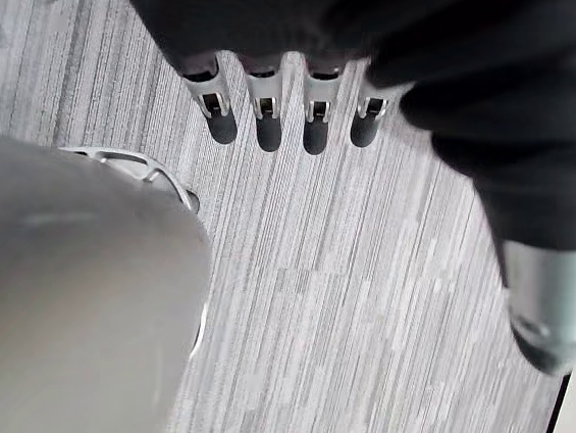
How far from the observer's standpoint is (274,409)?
0.760m

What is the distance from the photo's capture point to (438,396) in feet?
3.462

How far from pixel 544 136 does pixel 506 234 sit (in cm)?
4.0

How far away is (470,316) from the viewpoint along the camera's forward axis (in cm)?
110.8

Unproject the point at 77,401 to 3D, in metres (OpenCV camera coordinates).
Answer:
(-0.096, 0.084, 0.144)

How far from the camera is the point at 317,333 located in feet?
2.544

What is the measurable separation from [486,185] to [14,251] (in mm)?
175

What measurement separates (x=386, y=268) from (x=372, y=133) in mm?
743

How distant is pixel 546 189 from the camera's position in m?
0.064

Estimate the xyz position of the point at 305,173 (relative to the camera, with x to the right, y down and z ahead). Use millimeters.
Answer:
(40, -98, 695)

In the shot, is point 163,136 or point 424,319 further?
point 424,319

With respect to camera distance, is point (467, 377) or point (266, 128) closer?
point (266, 128)

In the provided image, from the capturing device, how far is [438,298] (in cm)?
97.1

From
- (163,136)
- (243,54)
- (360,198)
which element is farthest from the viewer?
(360,198)

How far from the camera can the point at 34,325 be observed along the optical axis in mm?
124

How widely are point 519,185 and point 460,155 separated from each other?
0.059 ft

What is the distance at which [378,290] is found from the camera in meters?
0.837

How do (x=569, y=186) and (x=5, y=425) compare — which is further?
(x=5, y=425)

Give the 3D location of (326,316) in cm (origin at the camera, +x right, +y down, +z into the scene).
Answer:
(9.9, 25.3, 77.7)

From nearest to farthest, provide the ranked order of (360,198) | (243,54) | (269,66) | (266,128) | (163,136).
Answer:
(243,54) < (269,66) < (266,128) < (163,136) < (360,198)

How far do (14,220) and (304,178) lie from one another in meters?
0.581

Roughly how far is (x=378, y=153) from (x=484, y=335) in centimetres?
95.4

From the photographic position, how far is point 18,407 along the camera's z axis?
0.113 metres
